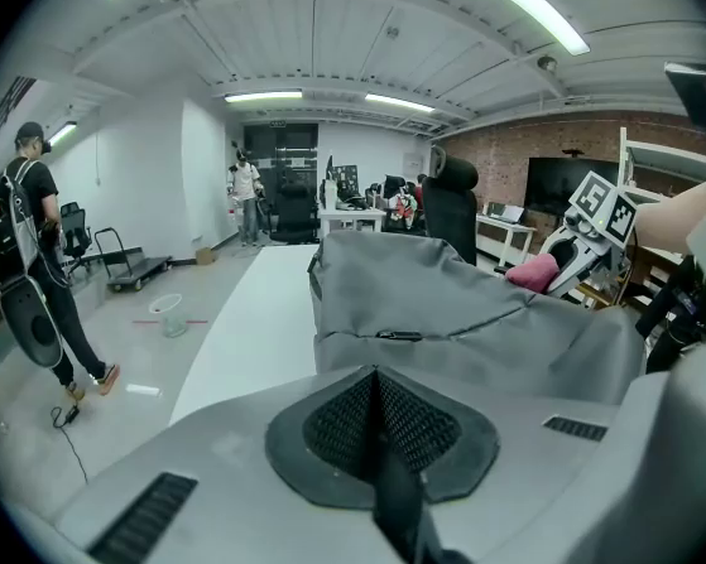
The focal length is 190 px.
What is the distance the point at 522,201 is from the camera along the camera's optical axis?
221.2 centimetres

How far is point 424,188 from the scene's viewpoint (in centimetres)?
60.8

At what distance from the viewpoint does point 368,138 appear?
4.07 metres

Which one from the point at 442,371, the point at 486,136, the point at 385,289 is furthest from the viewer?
the point at 486,136

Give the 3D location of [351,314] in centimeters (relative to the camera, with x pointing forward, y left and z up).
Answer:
(16.9, 0.1, -2.9)

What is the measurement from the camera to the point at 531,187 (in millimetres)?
1738

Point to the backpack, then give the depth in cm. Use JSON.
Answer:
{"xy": [469, 318], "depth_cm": 19.8}

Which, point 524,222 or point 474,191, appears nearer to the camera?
point 524,222

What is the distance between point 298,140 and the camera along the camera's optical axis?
403.7cm

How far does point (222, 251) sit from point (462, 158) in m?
5.18

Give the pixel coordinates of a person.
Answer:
(48, 207)

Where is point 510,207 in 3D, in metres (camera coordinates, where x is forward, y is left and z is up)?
(2.243, -2.404, 1.142)

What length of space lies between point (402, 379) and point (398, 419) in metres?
0.02

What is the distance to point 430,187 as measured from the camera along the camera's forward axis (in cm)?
62.1

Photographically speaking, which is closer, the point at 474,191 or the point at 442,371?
the point at 442,371

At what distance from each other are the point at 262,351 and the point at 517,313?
0.33 m

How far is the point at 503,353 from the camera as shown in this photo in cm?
14.7

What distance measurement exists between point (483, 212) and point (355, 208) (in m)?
2.63

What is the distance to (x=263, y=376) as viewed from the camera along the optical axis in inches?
7.82
